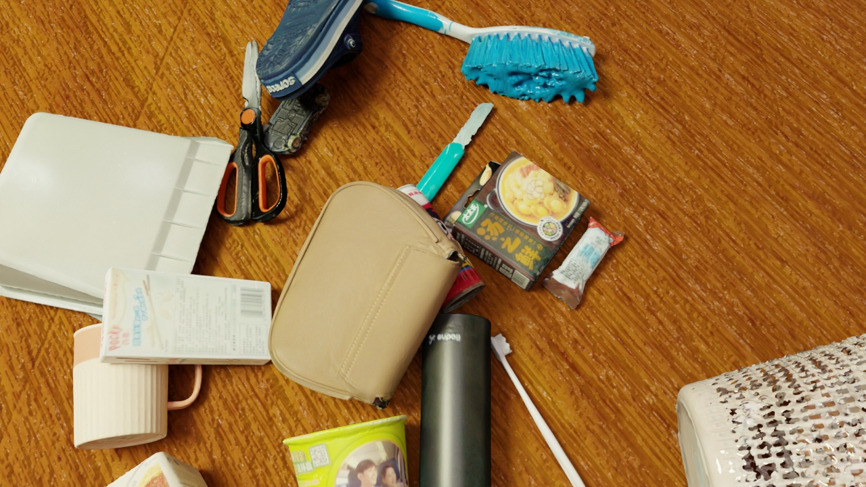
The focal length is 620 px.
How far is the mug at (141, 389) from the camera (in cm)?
60.6
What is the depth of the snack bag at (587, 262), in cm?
65.8
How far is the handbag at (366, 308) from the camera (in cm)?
59.6
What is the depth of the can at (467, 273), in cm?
64.9
